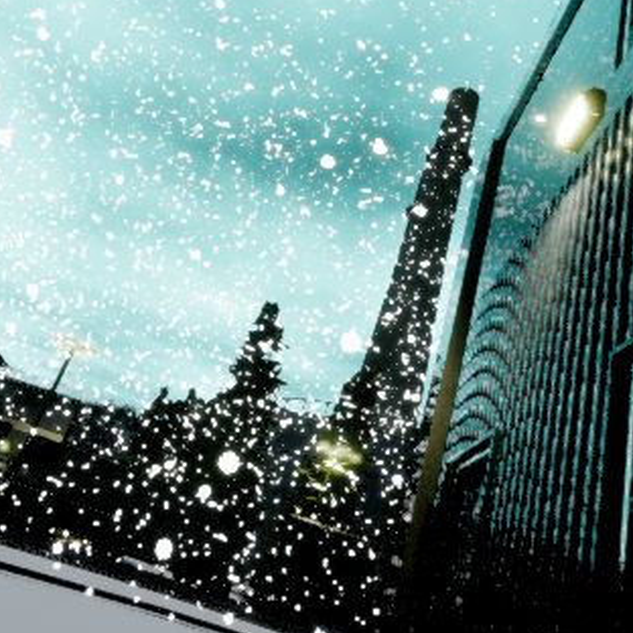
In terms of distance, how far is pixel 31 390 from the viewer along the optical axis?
4164 cm

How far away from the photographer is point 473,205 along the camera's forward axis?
8.72m

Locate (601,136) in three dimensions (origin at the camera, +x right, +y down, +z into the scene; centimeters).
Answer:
(209, -133, 462)

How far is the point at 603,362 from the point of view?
358 centimetres

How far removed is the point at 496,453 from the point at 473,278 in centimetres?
321

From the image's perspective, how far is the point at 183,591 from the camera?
30.1 m

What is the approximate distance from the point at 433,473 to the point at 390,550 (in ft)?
88.9

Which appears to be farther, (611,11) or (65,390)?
(65,390)

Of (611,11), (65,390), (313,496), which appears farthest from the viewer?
(65,390)

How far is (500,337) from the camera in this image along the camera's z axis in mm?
6064

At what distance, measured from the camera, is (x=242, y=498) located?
45584 millimetres

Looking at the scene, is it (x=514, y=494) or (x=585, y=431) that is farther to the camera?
(x=514, y=494)

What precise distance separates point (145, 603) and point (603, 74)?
2153cm

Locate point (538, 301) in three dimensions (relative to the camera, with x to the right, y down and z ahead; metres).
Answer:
(1.75, -0.15, 5.13)

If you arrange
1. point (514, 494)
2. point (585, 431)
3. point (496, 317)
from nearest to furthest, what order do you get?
point (585, 431)
point (514, 494)
point (496, 317)

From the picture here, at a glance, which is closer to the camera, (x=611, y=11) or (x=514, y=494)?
(x=514, y=494)

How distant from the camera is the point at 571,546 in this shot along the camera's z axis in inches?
135

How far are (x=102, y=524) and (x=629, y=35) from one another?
3297 cm

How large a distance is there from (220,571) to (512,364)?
32494 mm

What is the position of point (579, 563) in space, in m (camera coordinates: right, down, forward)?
(1.26, 1.15, 3.28)

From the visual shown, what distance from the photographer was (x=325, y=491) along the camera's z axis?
41.0m

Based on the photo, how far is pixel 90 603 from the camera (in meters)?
19.2

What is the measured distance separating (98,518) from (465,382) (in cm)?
2973
